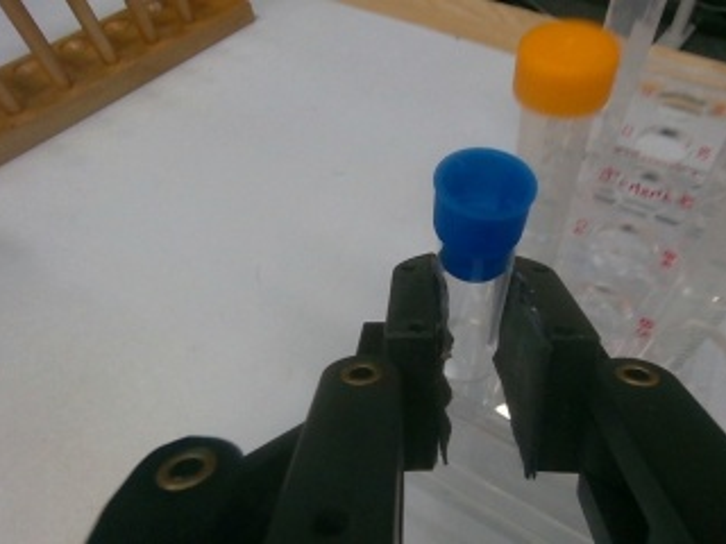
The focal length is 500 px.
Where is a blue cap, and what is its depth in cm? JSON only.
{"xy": [484, 175], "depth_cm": 6.8}
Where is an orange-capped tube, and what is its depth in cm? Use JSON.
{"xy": [568, 53], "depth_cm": 9.8}
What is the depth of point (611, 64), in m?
0.098
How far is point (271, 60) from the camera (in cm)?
32.7
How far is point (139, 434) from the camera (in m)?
0.179
